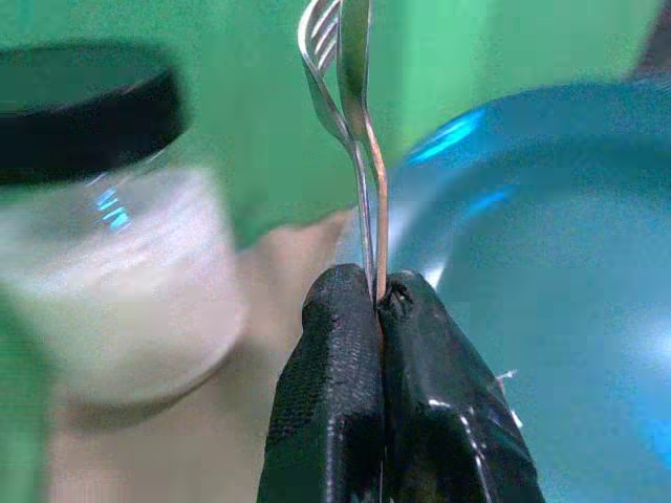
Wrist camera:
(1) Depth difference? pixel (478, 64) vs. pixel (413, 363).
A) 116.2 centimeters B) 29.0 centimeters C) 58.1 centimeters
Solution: B
